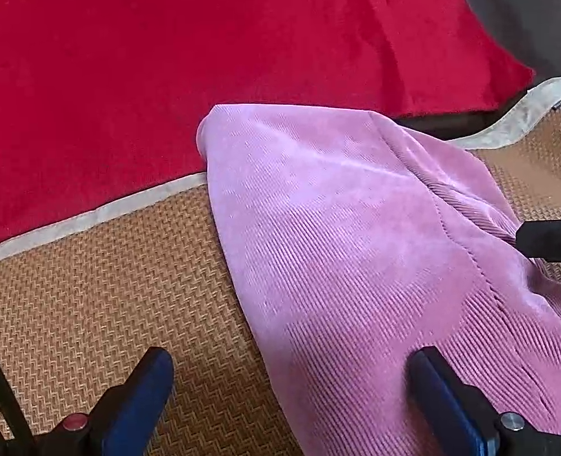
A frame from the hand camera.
The picture puts the spot at pixel (288, 261) at a depth of 18 cm.
Out of the spot at pixel (99, 55) and the spot at pixel (145, 268), closest to the camera is the spot at pixel (145, 268).
The range from the camera to the spot at pixel (27, 203) is 34 cm.
In this image, the depth of the spot at pixel (69, 404) is roughly 18 cm.
The spot at pixel (292, 46) appears at a camera distance of 42 cm.
A string stretched from the spot at pixel (288, 261) to the spot at pixel (27, 203) would measure 36 cm.
The camera sees the spot at pixel (159, 208) at a depth of 34 cm.
